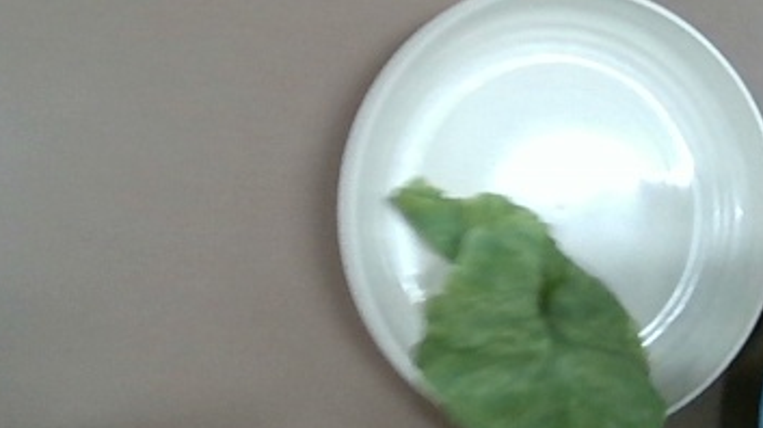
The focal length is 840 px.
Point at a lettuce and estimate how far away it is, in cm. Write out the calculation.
Pixel: (530, 353)
Opposite edges: (437, 401), (577, 266)
Size in pixels = sqrt((577 - 437)^2 + (401 - 266)^2) = 194 px
True size: about 8.3 cm
Distance = focal length * true size / size in pixels = 840 * 8.3 / 194 = 35.9 cm
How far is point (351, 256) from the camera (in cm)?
34.4
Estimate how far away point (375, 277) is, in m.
0.349
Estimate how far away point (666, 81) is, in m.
0.381
